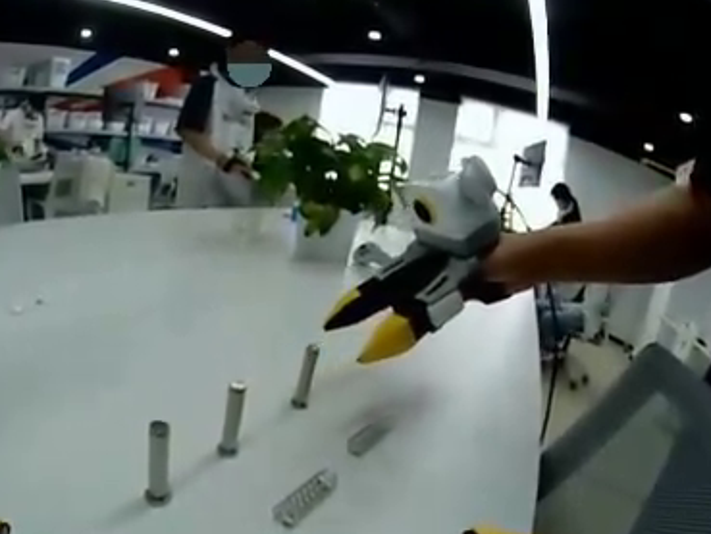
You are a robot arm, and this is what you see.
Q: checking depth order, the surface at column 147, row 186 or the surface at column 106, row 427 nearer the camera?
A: surface at column 106, row 427
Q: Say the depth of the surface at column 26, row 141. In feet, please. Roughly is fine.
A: 9
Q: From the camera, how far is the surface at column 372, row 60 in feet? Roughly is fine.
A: 16
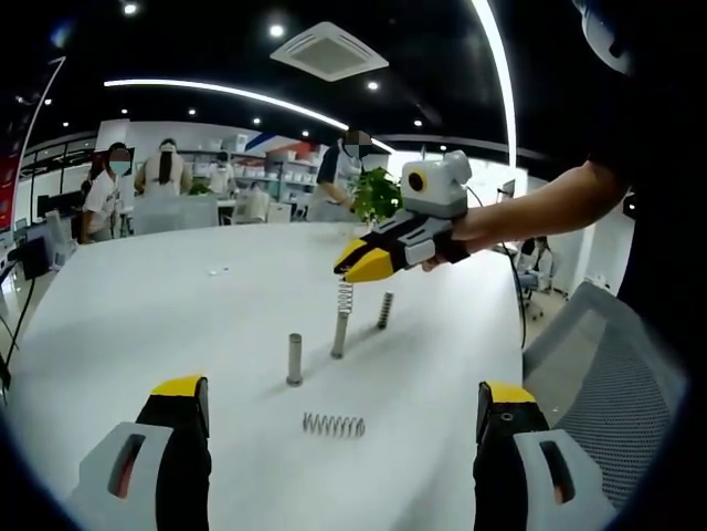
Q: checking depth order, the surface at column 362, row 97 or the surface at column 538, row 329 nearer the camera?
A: surface at column 538, row 329
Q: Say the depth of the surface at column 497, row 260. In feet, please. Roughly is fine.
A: 4
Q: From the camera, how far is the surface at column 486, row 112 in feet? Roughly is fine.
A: 9
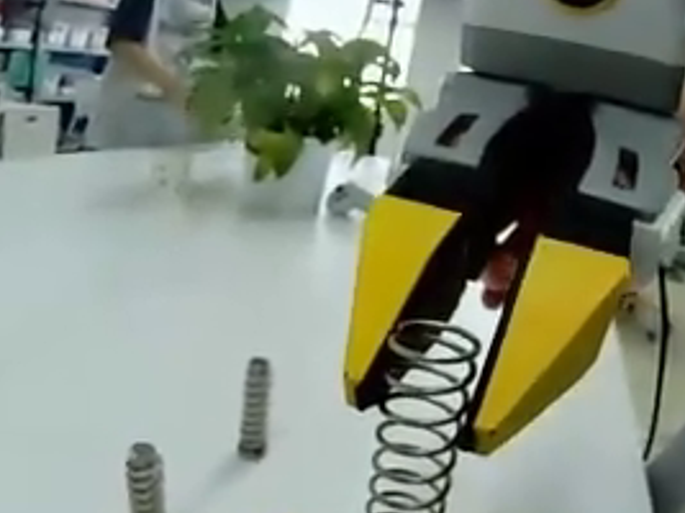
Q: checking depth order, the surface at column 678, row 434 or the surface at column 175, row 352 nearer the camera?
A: surface at column 678, row 434
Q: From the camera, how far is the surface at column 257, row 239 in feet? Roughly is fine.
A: 2
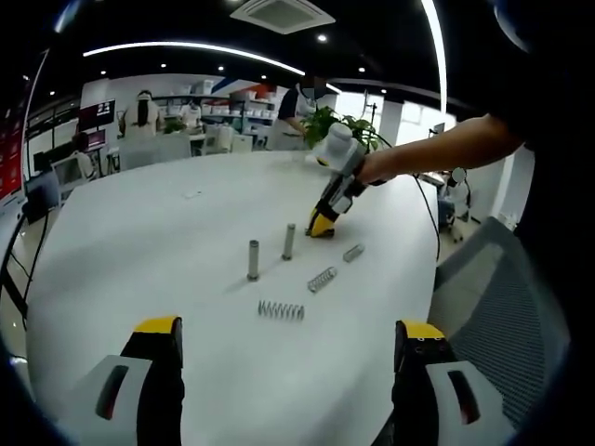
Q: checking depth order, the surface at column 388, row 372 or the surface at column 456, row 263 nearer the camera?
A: surface at column 388, row 372
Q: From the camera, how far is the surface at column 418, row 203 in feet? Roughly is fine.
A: 2
